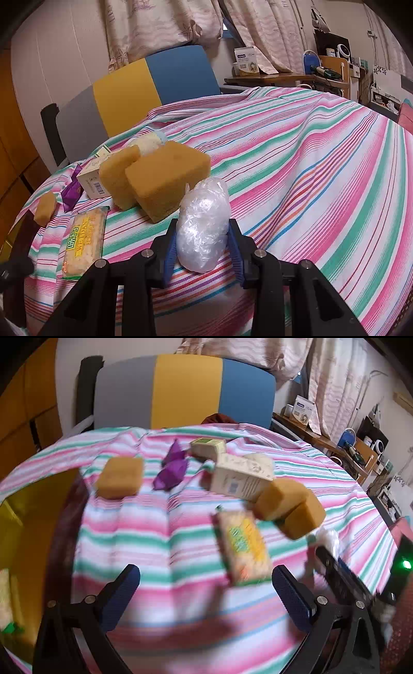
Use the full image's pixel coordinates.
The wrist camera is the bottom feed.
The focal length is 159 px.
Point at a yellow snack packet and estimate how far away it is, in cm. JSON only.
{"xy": [243, 547], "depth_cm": 16.6}
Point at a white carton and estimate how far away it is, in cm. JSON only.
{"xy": [243, 480], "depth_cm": 22.4}
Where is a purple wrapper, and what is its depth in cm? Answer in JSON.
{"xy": [173, 469], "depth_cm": 21.8}
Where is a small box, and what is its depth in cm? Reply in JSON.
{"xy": [208, 448], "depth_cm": 27.6}
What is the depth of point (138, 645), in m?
0.103
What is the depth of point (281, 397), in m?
0.945
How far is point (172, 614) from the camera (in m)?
0.136
